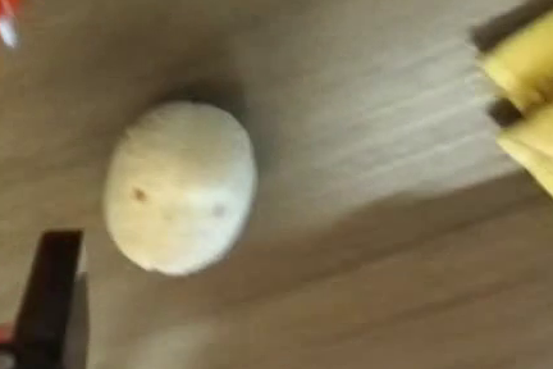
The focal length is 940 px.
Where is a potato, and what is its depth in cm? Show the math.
Position in the image: (181, 186)
Edges: (160, 272), (200, 101)
Size in the image = sqrt((200 - 160)^2 + (272 - 101)^2) = 176 px
Actual size ≈ 5.0 cm
Depth = focal length * actual size / size in the image = 940 * 5.0 / 176 = 26.7 cm
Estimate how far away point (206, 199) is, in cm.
25.3
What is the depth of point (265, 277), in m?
0.310
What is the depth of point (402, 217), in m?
0.286
